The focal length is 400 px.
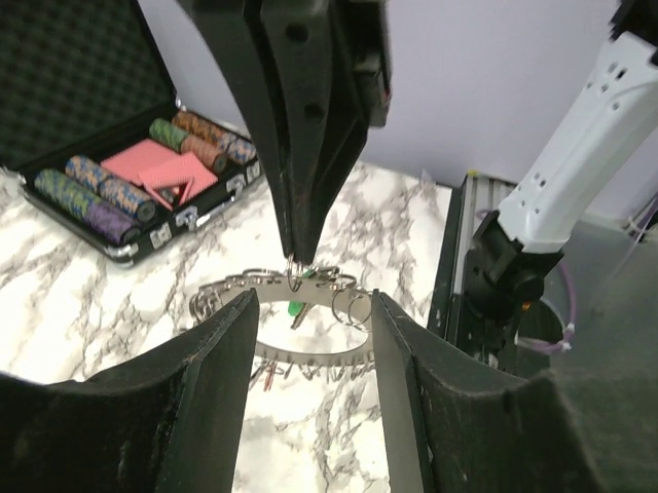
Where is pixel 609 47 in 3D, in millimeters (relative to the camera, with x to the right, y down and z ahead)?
(216, -159, 311)

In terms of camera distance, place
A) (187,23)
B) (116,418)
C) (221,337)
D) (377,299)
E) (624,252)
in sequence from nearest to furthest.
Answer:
(116,418) → (221,337) → (377,299) → (624,252) → (187,23)

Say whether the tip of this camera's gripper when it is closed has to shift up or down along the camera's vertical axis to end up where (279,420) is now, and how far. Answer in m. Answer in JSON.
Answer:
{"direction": "down", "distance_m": 0.153}

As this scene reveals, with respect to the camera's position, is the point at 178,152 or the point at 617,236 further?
the point at 617,236

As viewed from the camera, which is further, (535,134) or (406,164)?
(406,164)

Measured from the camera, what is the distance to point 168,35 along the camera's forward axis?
2.403ft

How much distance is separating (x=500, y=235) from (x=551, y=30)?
33.2 centimetres

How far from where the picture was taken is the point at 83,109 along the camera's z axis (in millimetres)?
603

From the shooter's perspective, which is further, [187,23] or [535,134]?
[187,23]

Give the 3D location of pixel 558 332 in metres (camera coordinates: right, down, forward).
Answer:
(0.300, 0.107, 0.527)

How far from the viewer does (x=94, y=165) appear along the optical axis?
56.5 cm

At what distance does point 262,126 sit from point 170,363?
0.116m

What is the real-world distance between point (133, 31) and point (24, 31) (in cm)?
15.4

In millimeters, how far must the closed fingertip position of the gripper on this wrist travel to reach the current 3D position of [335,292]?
65

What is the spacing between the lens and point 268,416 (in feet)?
1.340

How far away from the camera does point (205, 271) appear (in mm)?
522

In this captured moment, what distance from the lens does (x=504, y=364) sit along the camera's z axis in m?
0.478

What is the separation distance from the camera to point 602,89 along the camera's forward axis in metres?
0.315

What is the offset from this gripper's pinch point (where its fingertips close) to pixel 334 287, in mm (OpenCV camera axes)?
(8, 0, 63)

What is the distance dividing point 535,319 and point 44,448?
587mm

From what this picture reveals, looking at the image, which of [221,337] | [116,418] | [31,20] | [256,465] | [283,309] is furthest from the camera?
[31,20]

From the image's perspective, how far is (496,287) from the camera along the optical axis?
45.2cm

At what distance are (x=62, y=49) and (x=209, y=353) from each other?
0.674 m

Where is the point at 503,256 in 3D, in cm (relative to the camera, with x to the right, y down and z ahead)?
(18.2, 0.5, 42.5)

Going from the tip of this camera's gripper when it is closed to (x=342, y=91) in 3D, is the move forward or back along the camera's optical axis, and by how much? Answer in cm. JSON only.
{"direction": "forward", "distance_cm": 2.9}

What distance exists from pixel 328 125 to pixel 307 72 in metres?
0.045

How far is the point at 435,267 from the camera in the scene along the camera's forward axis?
57.9cm
